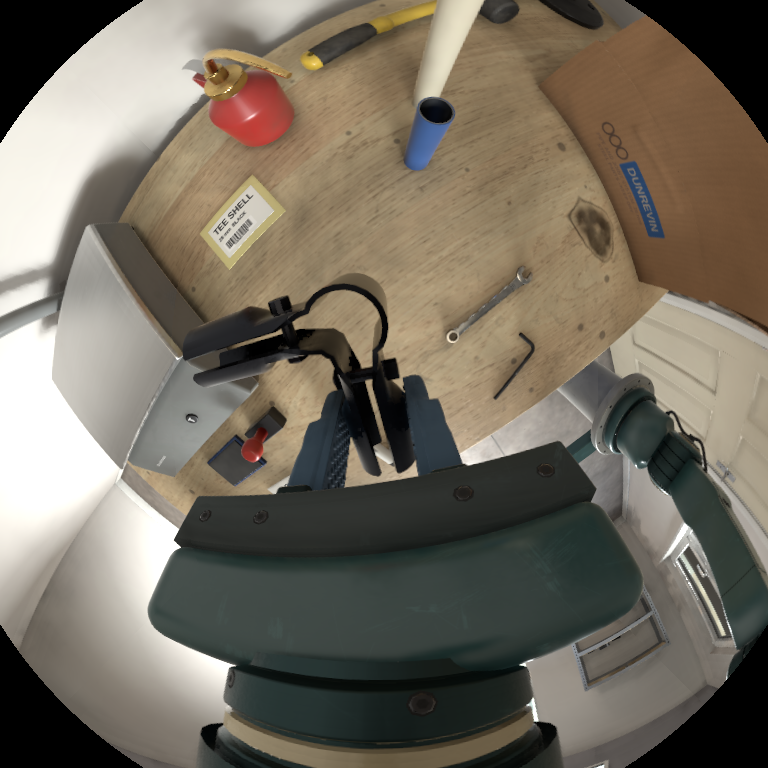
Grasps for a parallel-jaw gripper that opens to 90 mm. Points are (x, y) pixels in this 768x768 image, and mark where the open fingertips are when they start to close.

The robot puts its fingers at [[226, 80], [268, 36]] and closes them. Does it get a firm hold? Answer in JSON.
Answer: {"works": false, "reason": "off_balance"}

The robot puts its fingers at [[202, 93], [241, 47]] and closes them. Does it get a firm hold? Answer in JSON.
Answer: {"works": true}

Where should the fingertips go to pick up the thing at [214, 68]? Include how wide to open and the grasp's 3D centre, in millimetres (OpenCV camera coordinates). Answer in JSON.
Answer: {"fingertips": [[200, 91], [233, 44]], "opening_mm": 49, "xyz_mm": [-120, -228, 68]}

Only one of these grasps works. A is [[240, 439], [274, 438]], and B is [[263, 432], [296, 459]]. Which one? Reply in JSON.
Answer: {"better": "A", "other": "finger_hits_object"}

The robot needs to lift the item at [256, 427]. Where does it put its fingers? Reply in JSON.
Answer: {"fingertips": [[244, 429], [269, 452]]}

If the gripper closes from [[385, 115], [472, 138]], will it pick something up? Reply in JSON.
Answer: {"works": true}

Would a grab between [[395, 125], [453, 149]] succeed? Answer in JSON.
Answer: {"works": true}

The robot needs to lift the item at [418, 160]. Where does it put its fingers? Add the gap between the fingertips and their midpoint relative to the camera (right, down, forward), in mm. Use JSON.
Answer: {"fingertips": [[400, 117], [457, 138]], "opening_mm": 50, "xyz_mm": [37, -208, 149]}

